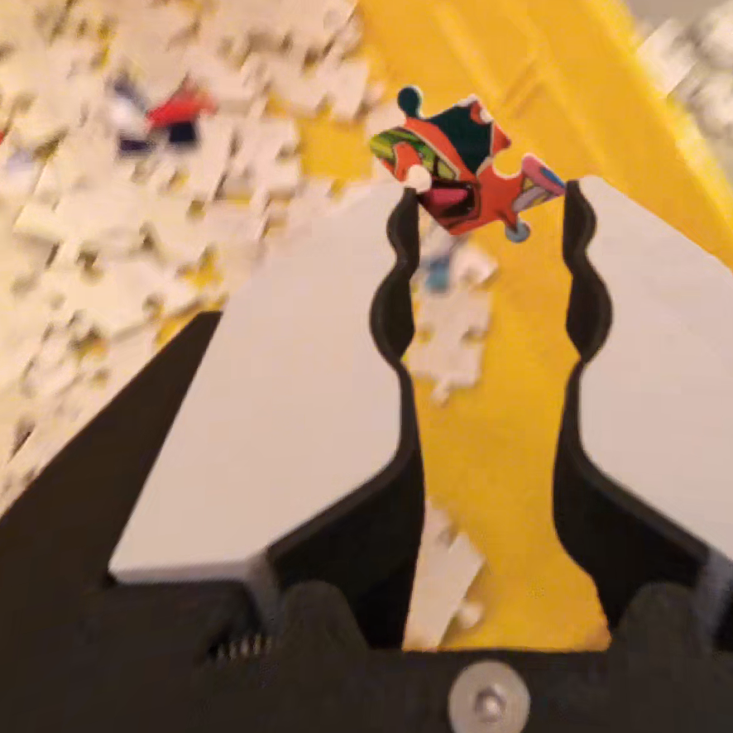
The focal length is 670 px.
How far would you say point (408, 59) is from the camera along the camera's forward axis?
224mm

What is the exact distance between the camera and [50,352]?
0.679 feet

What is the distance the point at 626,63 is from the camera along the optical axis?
144mm

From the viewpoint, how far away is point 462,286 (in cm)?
23.1

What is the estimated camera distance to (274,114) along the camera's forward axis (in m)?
0.23

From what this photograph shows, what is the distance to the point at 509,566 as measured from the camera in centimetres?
22.3

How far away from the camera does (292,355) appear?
0.293 feet

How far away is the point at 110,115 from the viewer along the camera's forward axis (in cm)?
21.6
